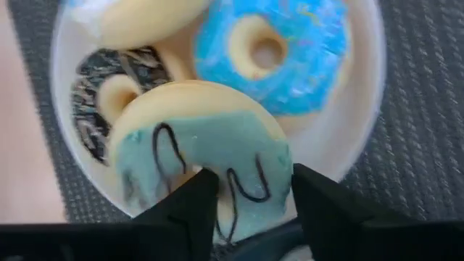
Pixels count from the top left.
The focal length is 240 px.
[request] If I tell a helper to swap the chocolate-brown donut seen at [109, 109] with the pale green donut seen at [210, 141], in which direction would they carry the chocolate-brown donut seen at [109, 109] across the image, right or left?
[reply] Right.
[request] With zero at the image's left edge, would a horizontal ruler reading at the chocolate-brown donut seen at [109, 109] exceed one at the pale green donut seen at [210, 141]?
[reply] No.
